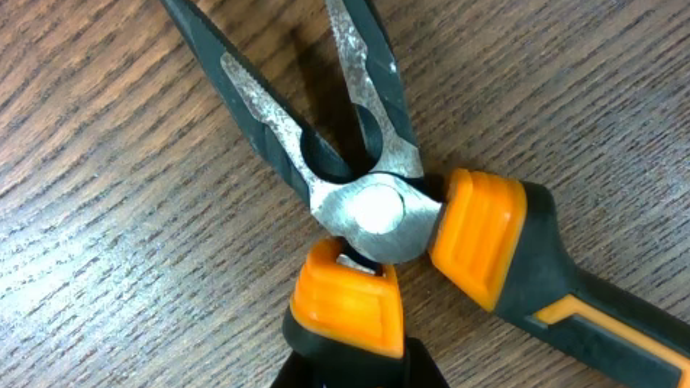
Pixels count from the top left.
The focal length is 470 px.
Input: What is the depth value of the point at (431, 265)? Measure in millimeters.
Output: approx. 93 millimeters
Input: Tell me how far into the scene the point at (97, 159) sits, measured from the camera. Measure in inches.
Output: approx. 3.6 inches
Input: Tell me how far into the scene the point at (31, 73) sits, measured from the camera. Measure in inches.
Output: approx. 3.5 inches
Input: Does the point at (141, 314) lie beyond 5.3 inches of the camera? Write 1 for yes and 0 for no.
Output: 0
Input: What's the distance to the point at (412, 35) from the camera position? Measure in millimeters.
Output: approx. 84 millimeters
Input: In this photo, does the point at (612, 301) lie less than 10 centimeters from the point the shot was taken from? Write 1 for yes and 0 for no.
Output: 1
